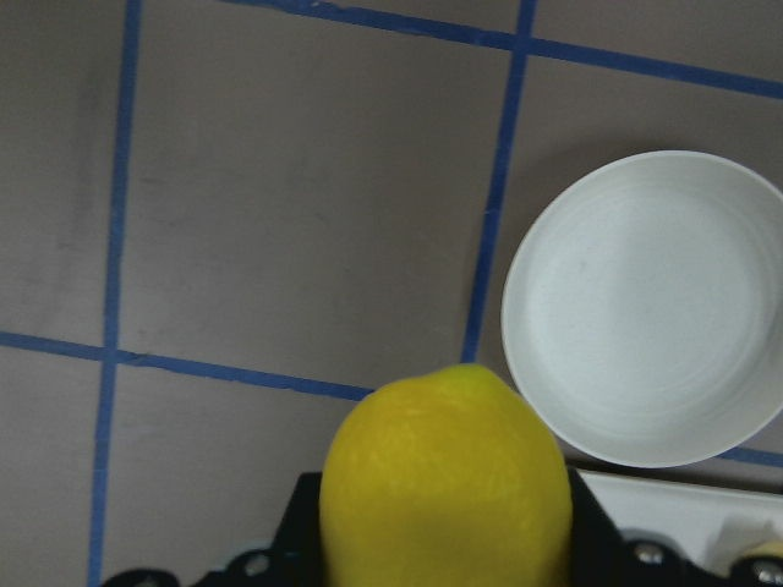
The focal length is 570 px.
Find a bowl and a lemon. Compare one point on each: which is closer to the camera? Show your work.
Bowl: at (642, 311), depth ≈ 37.1 cm
Lemon: at (447, 492), depth ≈ 13.4 cm
Compare the depths: 13.4 < 37.1
Closer to the camera: lemon
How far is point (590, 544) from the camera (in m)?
0.122
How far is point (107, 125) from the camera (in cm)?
35.8
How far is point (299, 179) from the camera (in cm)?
36.2
